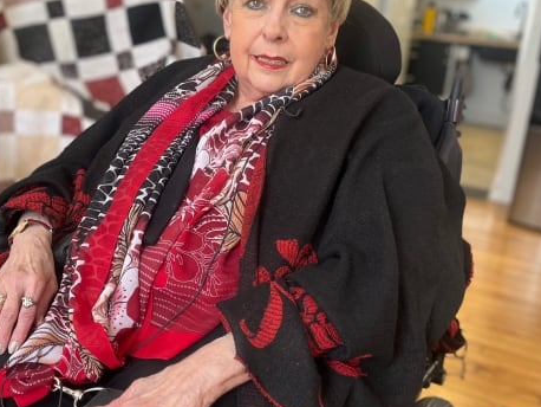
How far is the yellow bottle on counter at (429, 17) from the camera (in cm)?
704.7
